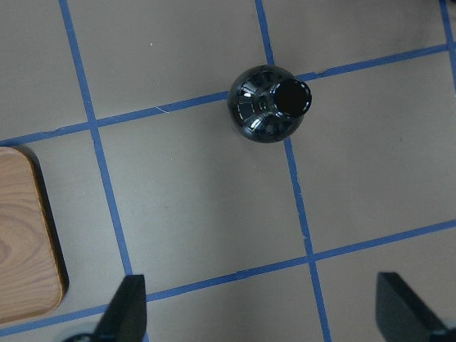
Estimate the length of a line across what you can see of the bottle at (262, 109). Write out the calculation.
Physical size: about 6.9 cm
Edge pixels: (247, 137), (286, 70)
Apparent size = sqrt((286 - 247)^2 + (137 - 70)^2) = 78 px
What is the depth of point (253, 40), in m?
0.49
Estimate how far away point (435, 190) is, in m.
0.52
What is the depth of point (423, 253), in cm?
52.7
